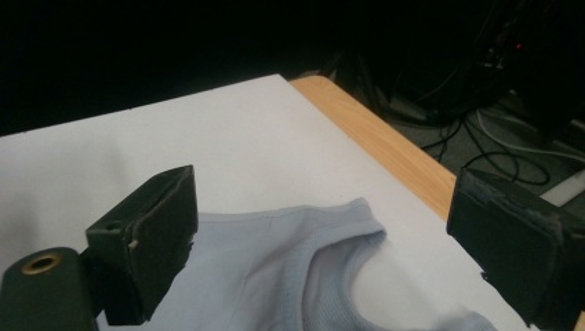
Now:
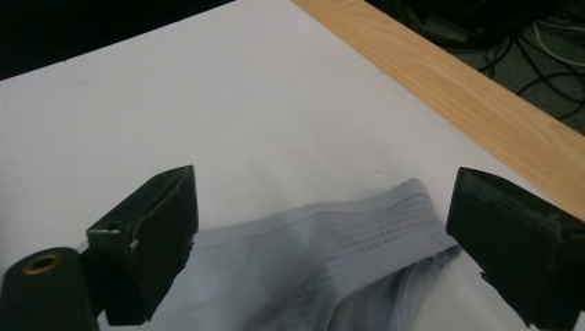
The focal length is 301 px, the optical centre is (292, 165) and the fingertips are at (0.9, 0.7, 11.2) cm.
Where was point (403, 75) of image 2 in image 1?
[363, 140]
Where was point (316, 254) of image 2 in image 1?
[304, 229]
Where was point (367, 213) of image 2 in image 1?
[333, 212]
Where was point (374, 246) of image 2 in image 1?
[336, 227]
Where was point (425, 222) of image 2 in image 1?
[364, 218]
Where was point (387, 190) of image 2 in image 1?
[345, 203]
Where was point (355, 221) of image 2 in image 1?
[325, 215]
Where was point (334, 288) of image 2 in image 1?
[313, 244]
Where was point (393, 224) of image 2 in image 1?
[347, 217]
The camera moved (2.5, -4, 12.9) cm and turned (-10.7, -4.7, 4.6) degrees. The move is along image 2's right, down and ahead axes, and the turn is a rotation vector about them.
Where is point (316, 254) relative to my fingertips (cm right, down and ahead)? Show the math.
Same point in image 1: (304, 229)
Lens distortion: small
Corrected for the turn = (304, 229) rotated by (10.7, 4.7, -4.6) degrees = (331, 170)
Parallax in y = 170 - 254 = -84 px
Pixels from centre = 170 - 165 = 5 px
Depth = (focal length * move down - pixels from centre * move ahead) / parallax = (301 * (-4) - 5 * 12.9) / (-84) = (-1204 - 64.5) / (-84) = -1268.5 / (-84) = 15.1 cm
Right of the camera = (x - centre x) * depth / focal length = (316 - 292) * 15.1 / 301 = 1.2 cm
Down from the camera = (y - centre y) * depth / focal length = (254 - 165) * 15.1 / 301 = 4.5 cm
Offset = (right, down, depth) - fingertips = (1.2, 4.5, 15.1) - (0.9, 0.7, 11.2) = (0.3, 3.8, 3.9) cm
Between the fingers? no
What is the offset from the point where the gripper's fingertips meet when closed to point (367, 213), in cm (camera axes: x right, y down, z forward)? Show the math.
Same point in image 1: (333, 212)
Lens distortion: small
Corrected for the turn = (333, 212) rotated by (10.7, 4.7, -4.6) degrees = (359, 151)
Parallax in y = 151 - 213 = -62 px
Pixels from centre = 151 - 165 = -14 px
Depth = (focal length * move down - pixels from centre * move ahead) / parallax = (301 * (-4) - (-14) * 12.9) / (-62) = (-1204 - (-180.6)) / (-62) = -1023.4 / (-62) = 16.5 cm
Right of the camera = (x - centre x) * depth / focal length = (367 - 292) * 16.5 / 301 = 4.1 cm
Down from the camera = (y - centre y) * depth / focal length = (213 - 165) * 16.5 / 301 = 2.6 cm
Offset = (right, down, depth) - fingertips = (4.1, 2.6, 16.5) - (0.9, 0.7, 11.2) = (3.2, 1.9, 5.3) cm
Between the fingers? no
